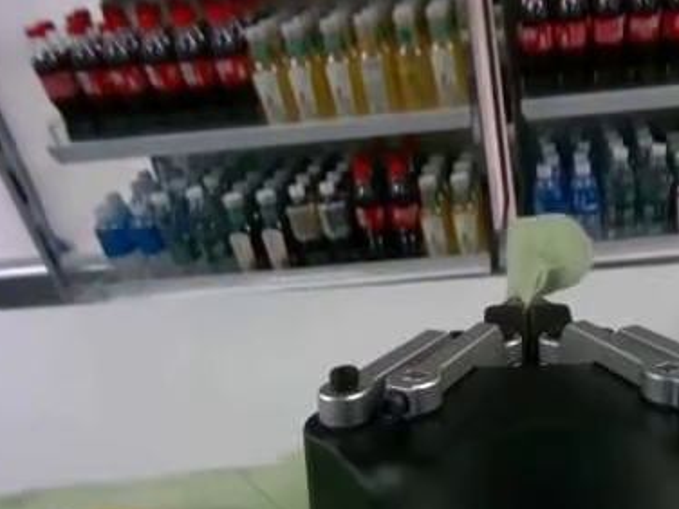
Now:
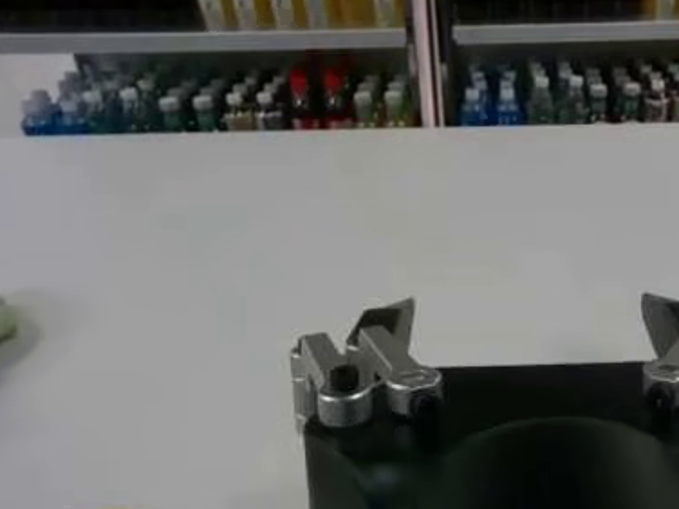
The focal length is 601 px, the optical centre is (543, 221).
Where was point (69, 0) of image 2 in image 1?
[138, 105]
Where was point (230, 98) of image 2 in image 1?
[292, 190]
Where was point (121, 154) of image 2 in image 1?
[132, 334]
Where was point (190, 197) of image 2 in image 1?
[199, 414]
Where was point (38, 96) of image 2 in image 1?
[112, 199]
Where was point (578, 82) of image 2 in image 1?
[661, 150]
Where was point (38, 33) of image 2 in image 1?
[108, 140]
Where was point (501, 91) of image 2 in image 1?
[575, 165]
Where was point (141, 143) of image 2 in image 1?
[158, 314]
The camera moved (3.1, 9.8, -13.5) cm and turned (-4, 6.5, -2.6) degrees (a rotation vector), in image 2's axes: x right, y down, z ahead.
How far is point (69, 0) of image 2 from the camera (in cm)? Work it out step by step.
In image 1: (138, 105)
Lens distortion: small
With the camera's turn undone = (138, 105) rotated by (4, -6.5, 2.6) degrees = (29, 26)
Disparity in x = 29 - 69 = -40 px
Pixels from centre = 29 - 543 = -514 px
Depth = (focal length × move right - pixels from centre × move ahead) / disparity = (601 × 3.1 - (-514) × (-13.5)) / (-40) = (1863.1 - 6939) / (-40) = -5075.9 / (-40) = 126.9 cm
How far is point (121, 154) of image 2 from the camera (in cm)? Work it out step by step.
In image 1: (132, 334)
Lens distortion: small
With the camera's turn undone = (132, 334) rotated by (4, -6.5, 2.6) degrees = (24, 277)
Disparity in y = 277 - 154 = 123 px
Pixels from centre = 277 - 221 = 56 px
Depth = (focal length × move down - pixels from centre × move ahead) / disparity = (601 × 9.8 - 56 × (-13.5)) / 123 = (5889.8 - (-756)) / 123 = 6645.8 / 123 = 54.0 cm
